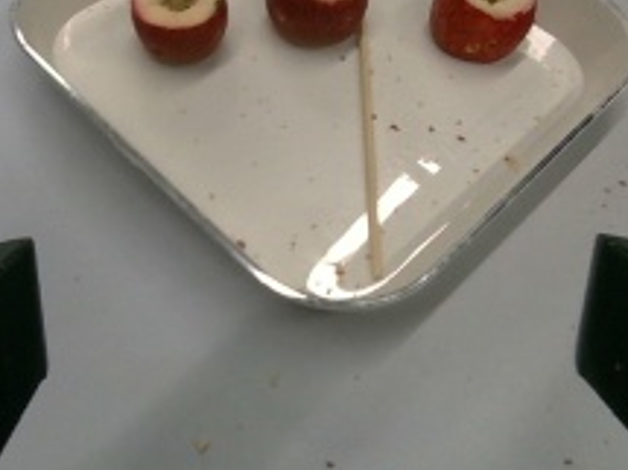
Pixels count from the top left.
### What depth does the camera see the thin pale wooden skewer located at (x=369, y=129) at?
18.8 centimeters.

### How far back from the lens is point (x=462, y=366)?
16.0 centimeters.

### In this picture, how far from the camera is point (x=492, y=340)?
16.5 centimeters.

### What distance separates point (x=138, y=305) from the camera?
15.5 centimeters.

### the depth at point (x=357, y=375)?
15.4 centimeters.

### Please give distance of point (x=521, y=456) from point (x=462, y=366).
2.3 centimeters.

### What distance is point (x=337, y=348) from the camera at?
15.7 centimeters.

